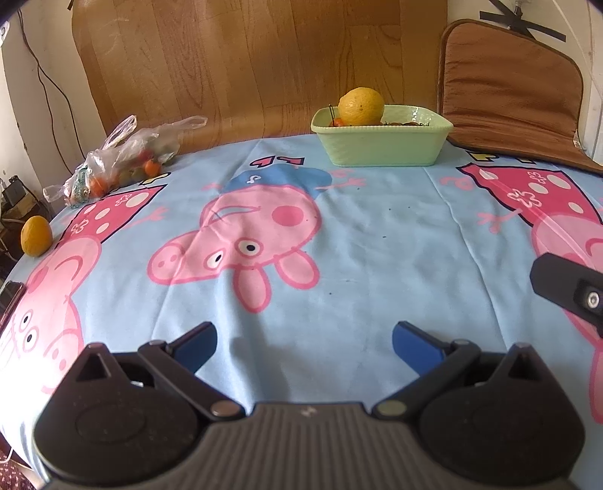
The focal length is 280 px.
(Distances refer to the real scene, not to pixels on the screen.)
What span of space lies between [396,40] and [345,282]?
0.449 metres

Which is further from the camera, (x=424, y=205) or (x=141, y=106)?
(x=141, y=106)

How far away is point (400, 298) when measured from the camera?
17.1 centimetres

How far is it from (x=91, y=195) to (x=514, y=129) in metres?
0.806

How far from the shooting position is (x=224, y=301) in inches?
7.17

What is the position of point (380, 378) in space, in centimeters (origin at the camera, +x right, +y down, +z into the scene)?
(3.8, 6.3, 13.6)

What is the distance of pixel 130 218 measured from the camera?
0.308 metres

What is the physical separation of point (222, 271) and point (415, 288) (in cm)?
13.8

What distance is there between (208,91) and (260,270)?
450 millimetres

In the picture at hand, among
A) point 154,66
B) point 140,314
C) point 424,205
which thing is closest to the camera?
point 140,314

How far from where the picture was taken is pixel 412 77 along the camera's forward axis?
16.10 inches

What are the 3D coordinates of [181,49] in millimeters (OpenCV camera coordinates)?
(-247, -404, 387)

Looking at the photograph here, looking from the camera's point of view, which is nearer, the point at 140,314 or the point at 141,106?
the point at 140,314

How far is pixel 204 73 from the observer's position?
0.427m

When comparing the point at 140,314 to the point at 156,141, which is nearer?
the point at 140,314

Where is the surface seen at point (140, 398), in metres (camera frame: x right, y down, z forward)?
(-0.041, 0.034, 0.053)

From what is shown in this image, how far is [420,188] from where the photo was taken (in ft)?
0.874

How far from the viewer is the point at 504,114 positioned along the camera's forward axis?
0.395 metres

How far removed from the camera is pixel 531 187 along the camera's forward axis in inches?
9.94

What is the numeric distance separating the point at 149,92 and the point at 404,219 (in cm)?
57.5

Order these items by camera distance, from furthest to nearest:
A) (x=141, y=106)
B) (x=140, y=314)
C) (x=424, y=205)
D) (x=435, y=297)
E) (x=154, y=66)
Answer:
(x=141, y=106) → (x=154, y=66) → (x=424, y=205) → (x=140, y=314) → (x=435, y=297)

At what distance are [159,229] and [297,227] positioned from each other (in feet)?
0.508

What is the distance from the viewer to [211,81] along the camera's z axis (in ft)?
1.448
